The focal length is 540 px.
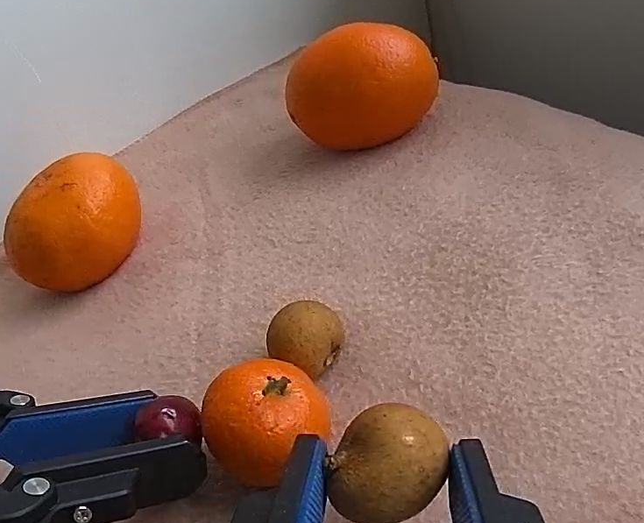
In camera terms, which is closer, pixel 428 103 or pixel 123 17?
pixel 428 103

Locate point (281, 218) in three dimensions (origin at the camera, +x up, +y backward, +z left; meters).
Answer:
(0.019, -0.242, 0.018)

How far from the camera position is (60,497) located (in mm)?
108

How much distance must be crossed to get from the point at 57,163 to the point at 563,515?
10.09 inches

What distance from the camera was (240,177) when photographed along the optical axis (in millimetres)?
278

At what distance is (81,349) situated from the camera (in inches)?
8.42

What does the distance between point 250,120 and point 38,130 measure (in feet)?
0.427

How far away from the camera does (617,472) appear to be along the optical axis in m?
0.120

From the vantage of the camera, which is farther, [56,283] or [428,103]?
[428,103]

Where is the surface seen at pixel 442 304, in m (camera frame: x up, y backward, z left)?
(-0.014, -0.181, -0.041)

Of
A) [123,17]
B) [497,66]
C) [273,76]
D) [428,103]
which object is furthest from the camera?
[497,66]

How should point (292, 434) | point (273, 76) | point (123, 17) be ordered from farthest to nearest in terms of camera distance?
1. point (273, 76)
2. point (123, 17)
3. point (292, 434)

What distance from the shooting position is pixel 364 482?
0.105m

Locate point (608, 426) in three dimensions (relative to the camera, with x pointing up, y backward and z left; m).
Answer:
(-0.045, -0.131, -0.080)

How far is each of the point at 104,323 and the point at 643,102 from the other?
1.214ft

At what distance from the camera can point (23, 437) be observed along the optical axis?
0.136 metres

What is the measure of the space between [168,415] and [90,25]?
0.246m

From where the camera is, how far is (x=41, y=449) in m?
0.140

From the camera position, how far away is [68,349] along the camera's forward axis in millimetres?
217

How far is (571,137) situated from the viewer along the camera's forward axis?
231mm

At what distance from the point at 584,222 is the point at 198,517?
0.560 ft

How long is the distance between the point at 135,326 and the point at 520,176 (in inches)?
6.88

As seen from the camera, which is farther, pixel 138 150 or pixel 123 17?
pixel 138 150
